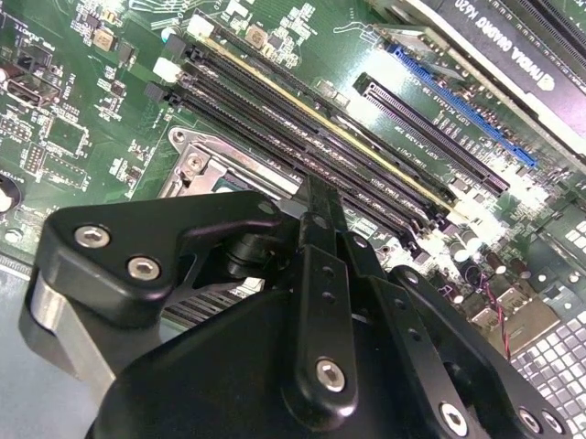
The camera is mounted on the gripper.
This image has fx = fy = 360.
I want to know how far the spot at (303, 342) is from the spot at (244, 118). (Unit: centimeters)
roughly 12.6 cm
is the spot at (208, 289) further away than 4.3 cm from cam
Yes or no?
yes
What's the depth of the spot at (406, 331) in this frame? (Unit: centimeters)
roughly 8.3 cm
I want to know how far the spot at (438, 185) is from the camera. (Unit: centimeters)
roughly 18.3 cm
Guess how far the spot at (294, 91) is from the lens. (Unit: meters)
roughly 0.163 m
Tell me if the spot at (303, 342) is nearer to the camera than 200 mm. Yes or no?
yes
